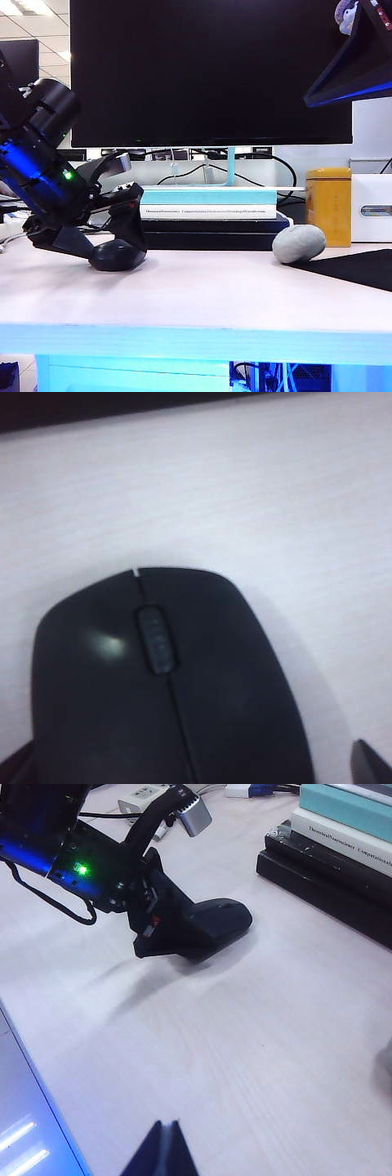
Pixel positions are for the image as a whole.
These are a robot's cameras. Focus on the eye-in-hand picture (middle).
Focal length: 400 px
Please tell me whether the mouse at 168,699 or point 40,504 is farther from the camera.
point 40,504
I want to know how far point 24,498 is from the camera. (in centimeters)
about 13.6 cm
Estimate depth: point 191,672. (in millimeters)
about 98 mm
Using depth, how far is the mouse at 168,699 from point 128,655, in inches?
about 0.6 in
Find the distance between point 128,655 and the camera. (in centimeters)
about 9.7 cm
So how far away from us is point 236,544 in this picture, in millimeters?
about 141 mm
